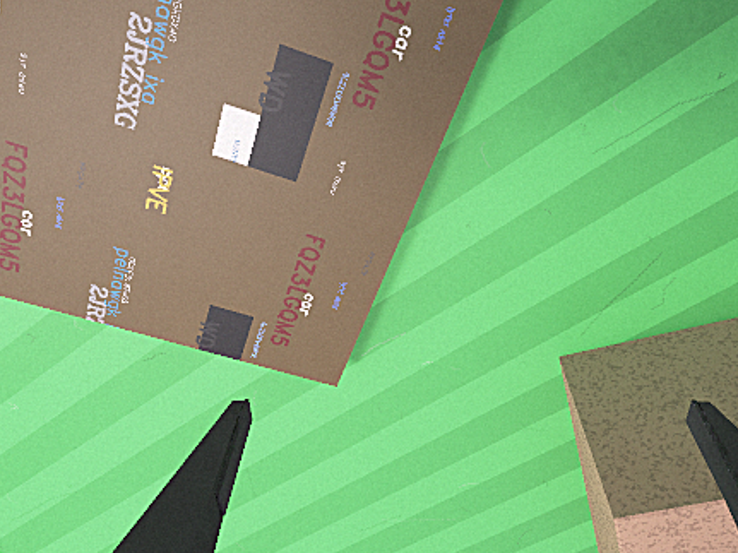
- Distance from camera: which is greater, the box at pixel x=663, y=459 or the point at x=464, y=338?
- The point at x=464, y=338
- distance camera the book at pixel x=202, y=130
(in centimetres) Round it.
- 19 cm
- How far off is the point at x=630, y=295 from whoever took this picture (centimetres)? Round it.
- 23 cm
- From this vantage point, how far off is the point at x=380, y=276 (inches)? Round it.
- 9 in
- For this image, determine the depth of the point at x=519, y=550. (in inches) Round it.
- 12 in
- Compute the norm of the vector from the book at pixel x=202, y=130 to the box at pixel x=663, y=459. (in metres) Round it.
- 0.17 m
